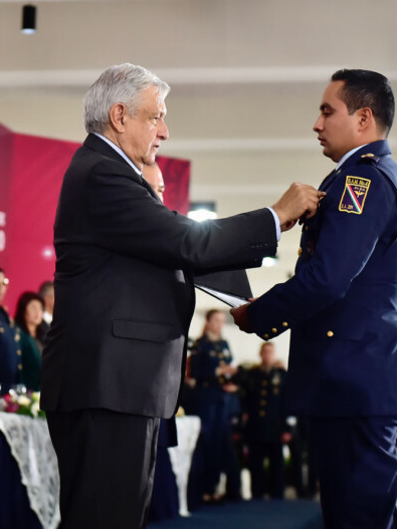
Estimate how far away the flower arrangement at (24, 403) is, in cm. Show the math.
Opposite edges: (4, 408), (44, 412)
Actual size ≈ 16.5 cm
Apparent size = √((44 − 4)² + (412 − 408)²) = 40 px
Focal length ≈ 1030 px
Depth = focal length × actual size ÷ apparent size = 1030 × 16.5 ÷ 40 = 424.9 cm
